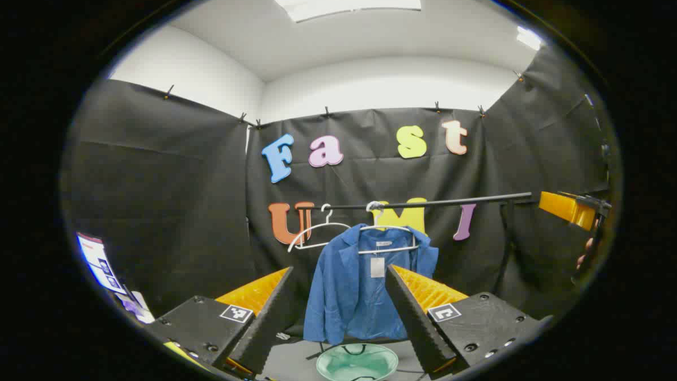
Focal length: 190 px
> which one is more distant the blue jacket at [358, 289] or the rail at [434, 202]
blue jacket
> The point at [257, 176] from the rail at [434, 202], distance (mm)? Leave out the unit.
1060
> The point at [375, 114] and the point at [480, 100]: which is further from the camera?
point at [480, 100]
